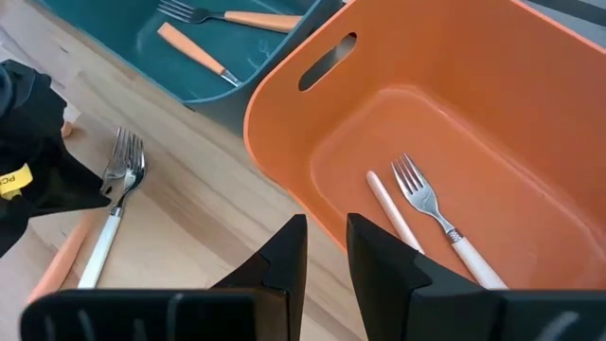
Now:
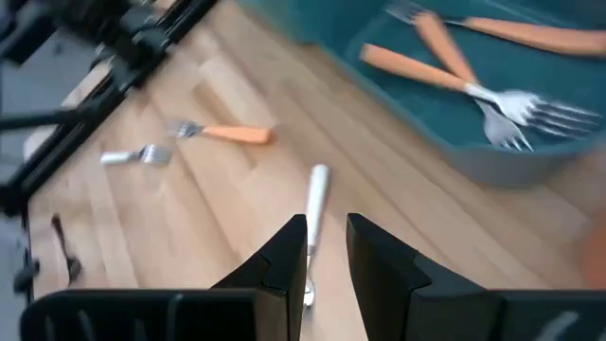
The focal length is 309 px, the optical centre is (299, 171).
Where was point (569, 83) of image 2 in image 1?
hidden
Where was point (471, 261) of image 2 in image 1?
[239, 197]
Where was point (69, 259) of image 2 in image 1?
out of view
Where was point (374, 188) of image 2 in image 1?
[167, 156]
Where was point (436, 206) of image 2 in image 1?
[213, 161]
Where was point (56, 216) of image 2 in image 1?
out of view
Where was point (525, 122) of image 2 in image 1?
hidden
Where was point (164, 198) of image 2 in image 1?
out of view
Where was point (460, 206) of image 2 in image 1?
[230, 158]
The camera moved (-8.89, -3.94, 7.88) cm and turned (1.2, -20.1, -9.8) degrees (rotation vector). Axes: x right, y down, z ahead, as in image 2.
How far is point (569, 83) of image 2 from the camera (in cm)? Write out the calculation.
In image 1: hidden, so can't triangulate
Depth ≈ 25.3 cm
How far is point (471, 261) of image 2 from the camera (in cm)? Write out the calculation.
In image 1: (239, 197)
Lens distortion: small
With the camera's turn undone = (239, 197) rotated by (-1.2, 20.1, 9.8) degrees = (344, 202)
Disparity in x = 344 - 471 = -127 px
Pixels from centre = 344 - 299 = 45 px
Depth = (focal length × move right - pixels from centre × move ahead) / disparity = (309 × (-8.89) - 45 × 7.88) / (-127) = (-2747.01 - 354.6) / (-127) = -3101.61 / (-127) = 24.4 cm
